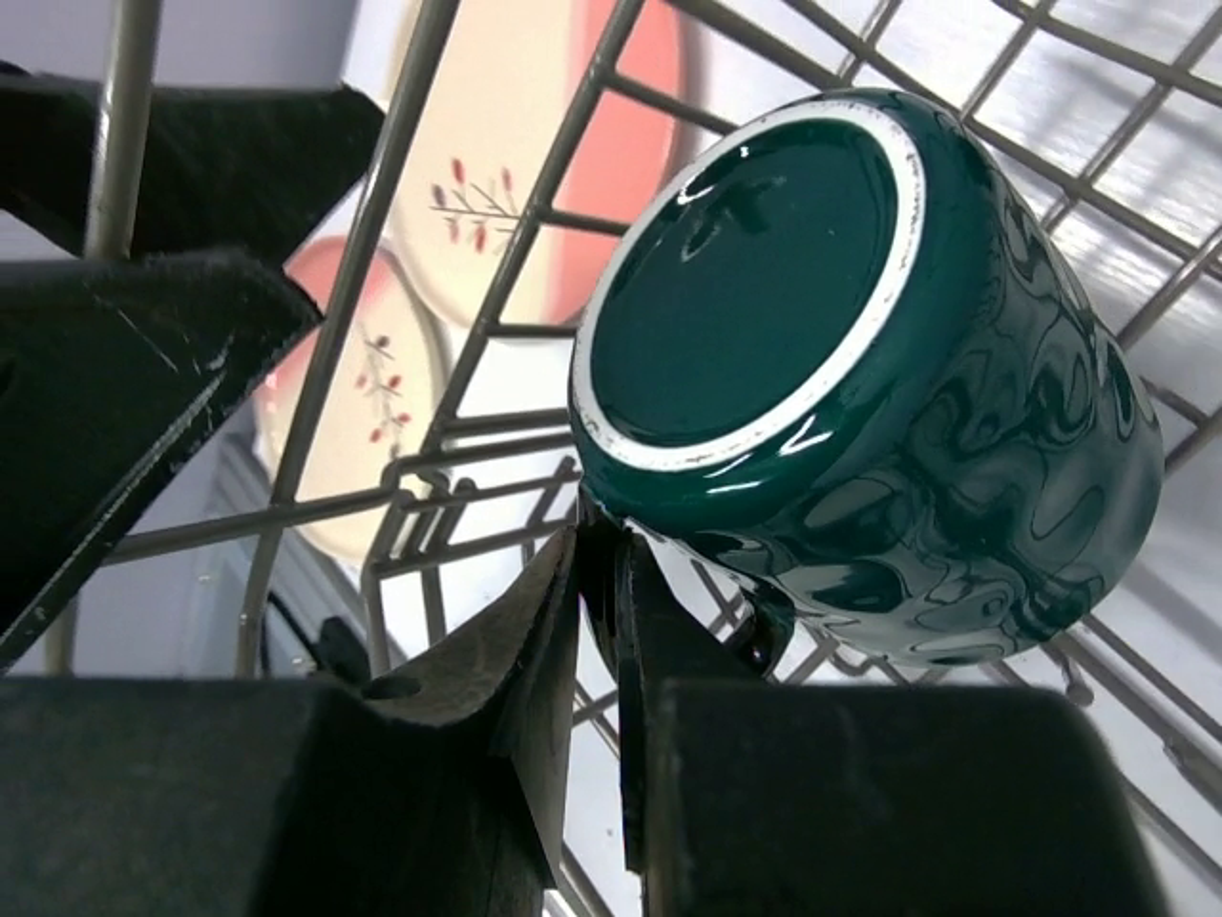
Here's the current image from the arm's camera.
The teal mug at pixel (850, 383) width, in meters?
0.075m
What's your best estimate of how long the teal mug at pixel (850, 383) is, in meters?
0.113m
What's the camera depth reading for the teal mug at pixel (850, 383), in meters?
0.100m
